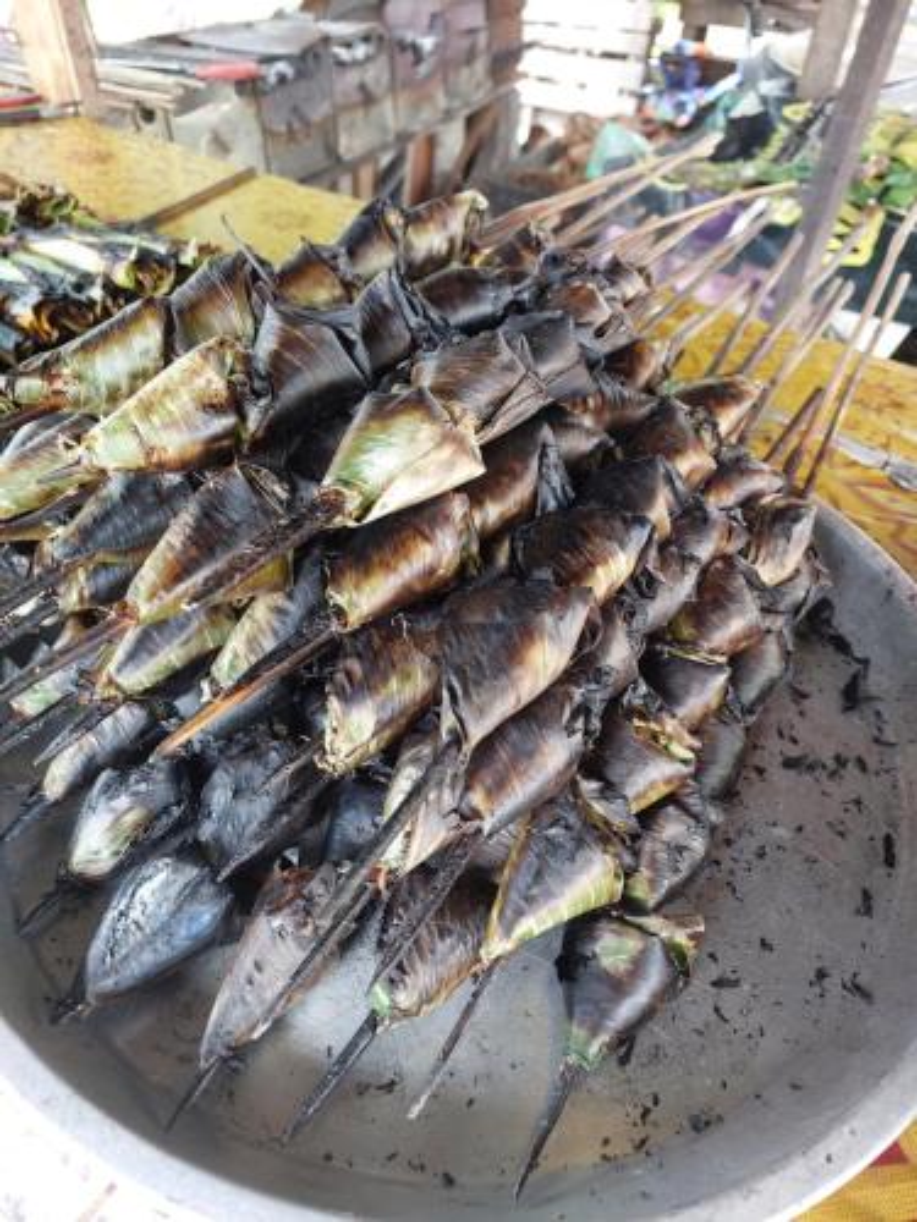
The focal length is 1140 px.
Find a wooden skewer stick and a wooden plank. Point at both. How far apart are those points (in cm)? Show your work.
Wooden skewer stick: pixel (568, 199), depth ≈ 87.7 cm
Wooden plank: pixel (588, 37), depth ≈ 287.3 cm
Offset in the image plane ≈ 115.5 cm
Depth offset = 287.3 - 87.7 = 199.6 cm
Total distance = √(offset in the image plane² + depth offset²) = √(115.5² + 199.6²) = 230.6 cm
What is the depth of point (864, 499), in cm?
96.3
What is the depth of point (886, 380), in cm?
112.5
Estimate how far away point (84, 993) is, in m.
0.556
